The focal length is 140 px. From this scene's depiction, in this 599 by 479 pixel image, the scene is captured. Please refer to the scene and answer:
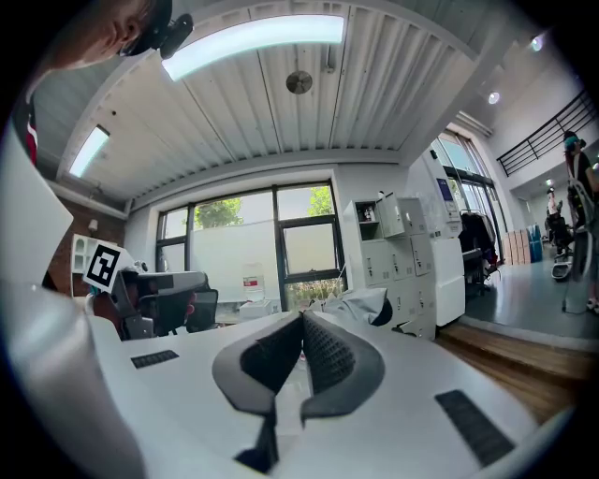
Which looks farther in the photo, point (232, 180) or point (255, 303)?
point (232, 180)

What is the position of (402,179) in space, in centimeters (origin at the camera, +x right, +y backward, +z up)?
(183.1, -213.0, 113.1)

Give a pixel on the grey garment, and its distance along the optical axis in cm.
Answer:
[360,304], 45.6 cm

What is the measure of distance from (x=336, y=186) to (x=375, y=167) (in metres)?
0.859

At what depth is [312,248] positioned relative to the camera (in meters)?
2.319

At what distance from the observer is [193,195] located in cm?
223.9

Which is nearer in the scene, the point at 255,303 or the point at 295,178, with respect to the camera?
the point at 255,303

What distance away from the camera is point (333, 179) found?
2.201 m

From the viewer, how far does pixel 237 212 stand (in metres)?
2.393

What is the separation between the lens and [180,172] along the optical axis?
1985 millimetres

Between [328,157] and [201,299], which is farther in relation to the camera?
[328,157]

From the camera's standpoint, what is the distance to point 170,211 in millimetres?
2477

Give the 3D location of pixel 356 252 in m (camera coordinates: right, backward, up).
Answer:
(0.632, -1.581, -0.121)

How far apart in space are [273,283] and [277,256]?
1.385 feet

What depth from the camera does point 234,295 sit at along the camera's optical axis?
2173 millimetres

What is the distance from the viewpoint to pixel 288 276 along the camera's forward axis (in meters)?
2.218

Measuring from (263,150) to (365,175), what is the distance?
1705mm

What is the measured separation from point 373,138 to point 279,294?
293.0cm
